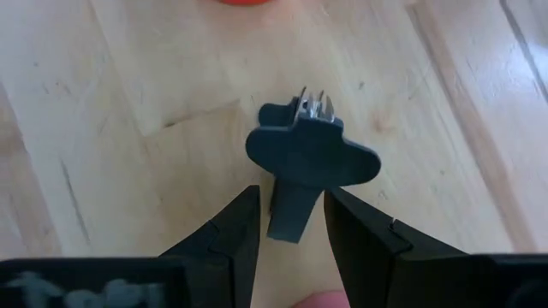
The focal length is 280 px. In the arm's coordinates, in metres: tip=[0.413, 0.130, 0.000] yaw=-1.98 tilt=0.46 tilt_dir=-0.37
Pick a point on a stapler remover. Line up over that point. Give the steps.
Stapler remover: pixel (310, 160)
Going straight down, the gripper lands at: (300, 201)
Offset right in the picture ≈ 0.001 m
Offset up in the picture ≈ 0.013 m
Picture right, in the arm's axes = (cos(yaw), sin(yaw)) = (cos(-1.98), sin(-1.98)) = (-0.398, -0.917)
Picture up, in the arm's axes = (-sin(yaw), cos(yaw)) = (0.917, -0.398)
Move = offset right × picture right + offset up × picture up = 0.001 × (-0.398, -0.917) + 0.013 × (0.917, -0.398) = (0.012, -0.006) m
New position = tip + move = (0.413, 0.130) + (0.012, -0.006) = (0.425, 0.124) m
Length of the move = √(0.012² + (-0.006)²) = 0.013 m
Already lined up (within 0.02 m)? 0.013 < 0.02, so yes
